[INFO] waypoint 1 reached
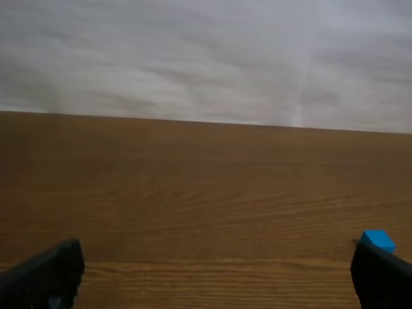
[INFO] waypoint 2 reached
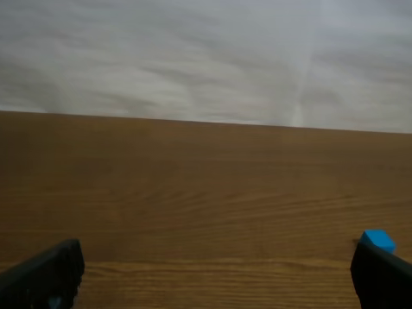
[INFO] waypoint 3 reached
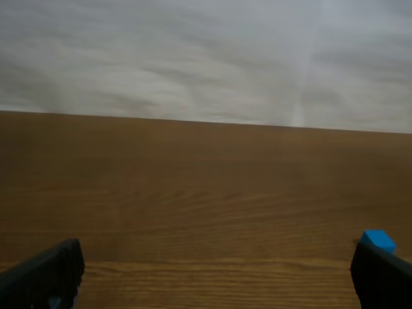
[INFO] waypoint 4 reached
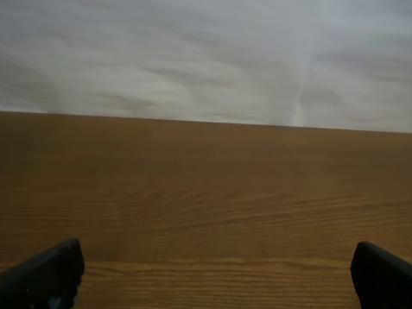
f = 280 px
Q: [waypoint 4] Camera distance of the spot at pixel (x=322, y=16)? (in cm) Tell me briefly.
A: Somewhere near 54.5cm.
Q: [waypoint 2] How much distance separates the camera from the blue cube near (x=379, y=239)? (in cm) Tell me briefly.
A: Depth: 32.2cm.
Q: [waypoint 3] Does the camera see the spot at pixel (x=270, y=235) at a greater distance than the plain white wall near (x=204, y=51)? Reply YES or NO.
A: NO
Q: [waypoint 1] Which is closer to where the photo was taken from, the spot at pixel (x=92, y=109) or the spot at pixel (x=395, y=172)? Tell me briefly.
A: Closer: the spot at pixel (x=395, y=172)
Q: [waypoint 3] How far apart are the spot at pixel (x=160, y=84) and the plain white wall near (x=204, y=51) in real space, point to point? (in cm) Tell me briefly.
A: About 11.5cm, straight-line.
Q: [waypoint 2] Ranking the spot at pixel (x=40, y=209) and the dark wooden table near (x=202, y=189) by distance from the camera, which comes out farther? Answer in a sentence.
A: The dark wooden table near (x=202, y=189) is further.
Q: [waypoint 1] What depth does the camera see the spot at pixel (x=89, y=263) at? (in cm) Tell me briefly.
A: 29.4cm from the camera.
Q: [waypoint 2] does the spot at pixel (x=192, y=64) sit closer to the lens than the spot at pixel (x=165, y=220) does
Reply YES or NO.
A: NO
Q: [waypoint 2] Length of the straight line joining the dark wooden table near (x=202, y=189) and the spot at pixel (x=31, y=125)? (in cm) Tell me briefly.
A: approx 37.2cm
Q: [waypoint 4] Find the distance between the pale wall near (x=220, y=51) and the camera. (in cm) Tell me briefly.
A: Depth: 56.6cm.
